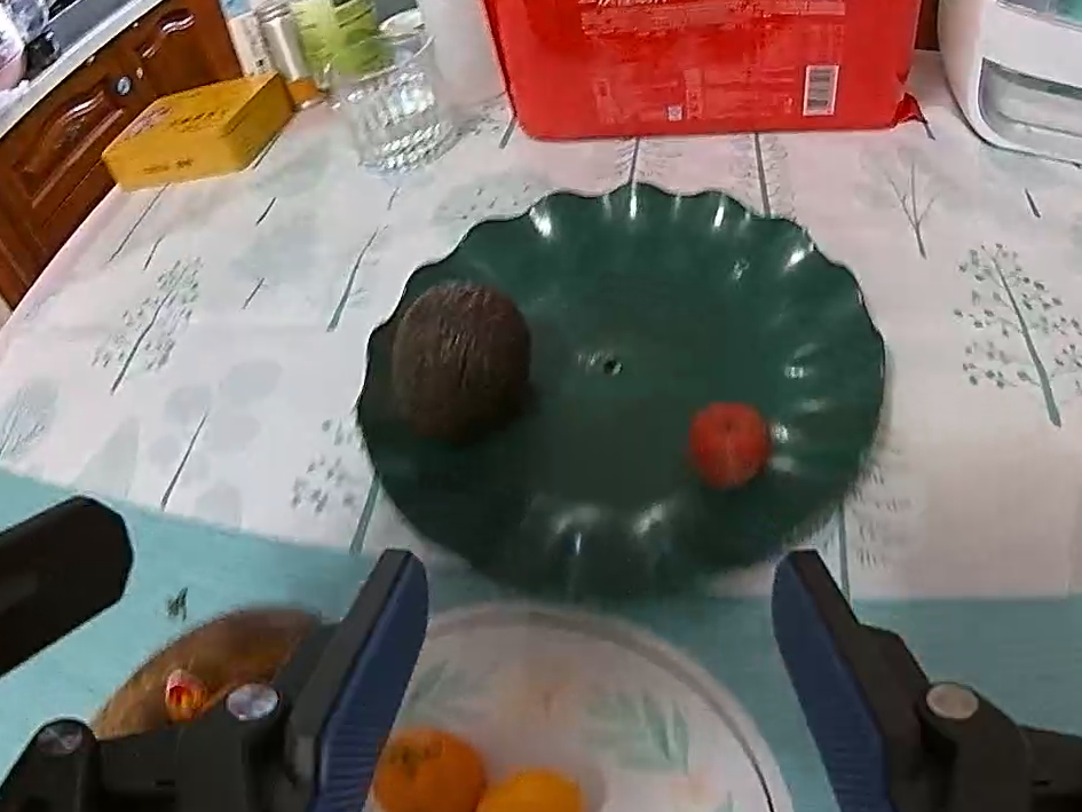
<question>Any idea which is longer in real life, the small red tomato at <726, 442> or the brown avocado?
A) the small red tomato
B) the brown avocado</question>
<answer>B</answer>
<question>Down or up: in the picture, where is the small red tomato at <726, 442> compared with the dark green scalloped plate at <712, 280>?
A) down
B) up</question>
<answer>A</answer>
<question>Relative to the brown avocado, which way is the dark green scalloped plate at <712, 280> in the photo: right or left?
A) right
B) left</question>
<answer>A</answer>
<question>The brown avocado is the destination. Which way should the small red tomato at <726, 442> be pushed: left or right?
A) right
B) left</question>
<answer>B</answer>
